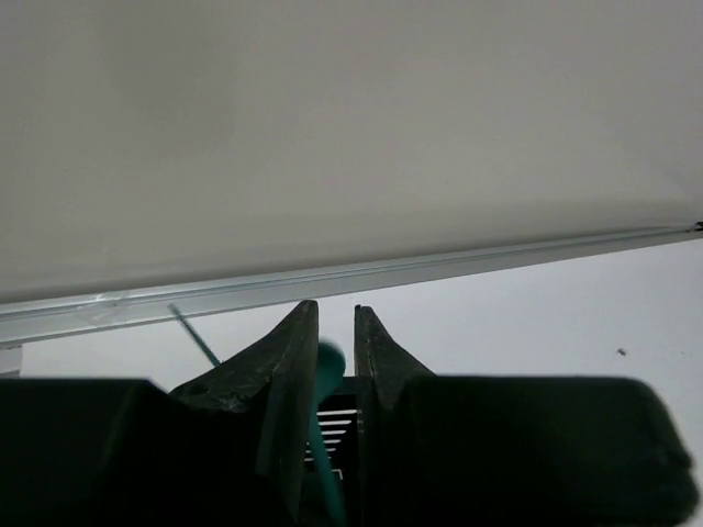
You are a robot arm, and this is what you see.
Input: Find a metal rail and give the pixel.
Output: [331, 288]
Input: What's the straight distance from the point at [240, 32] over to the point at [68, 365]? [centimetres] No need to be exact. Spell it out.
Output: twenty-seven centimetres
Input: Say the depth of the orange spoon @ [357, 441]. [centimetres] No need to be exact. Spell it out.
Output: not in view
